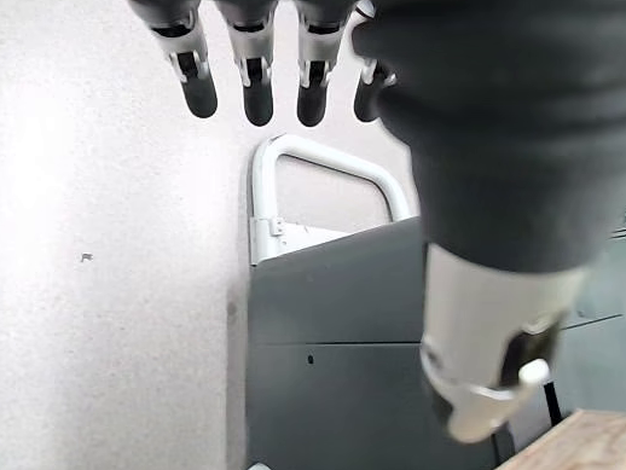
How much distance separates the camera from pixel (x=15, y=3)?
555 mm
please estimate depth for pixel (x=410, y=117)
62 mm
What's the camera depth reading for pixel (x=272, y=186)?
745 mm
Next, the distance between pixel (x=52, y=71) and pixel (x=410, y=117).
691 mm
How far into the scene is pixel (x=86, y=179), counting from the camera?
549 mm
